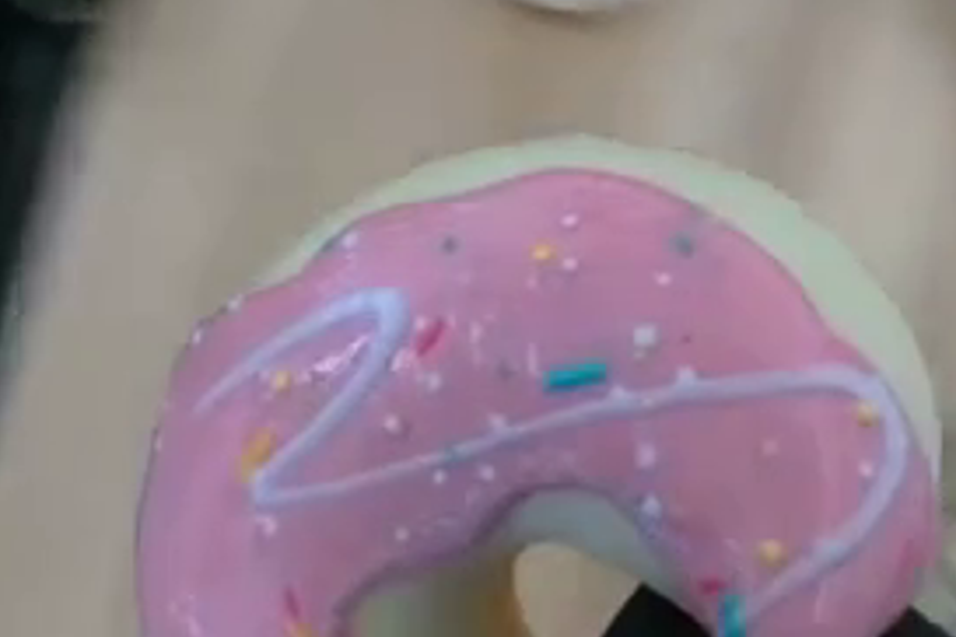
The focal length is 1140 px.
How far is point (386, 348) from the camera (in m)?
0.088
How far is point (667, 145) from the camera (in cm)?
28.3
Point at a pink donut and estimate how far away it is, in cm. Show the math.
Location: (537, 337)
Endpoints: (157, 444), (934, 549)
Apparent span = sqrt((934 - 157)^2 + (549 - 444)^2) = 784 px
True span ≈ 6.3 cm
Depth = focal length * true span / apparent span = 1140 * 6.3 / 784 = 9.2 cm
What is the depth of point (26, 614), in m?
0.281
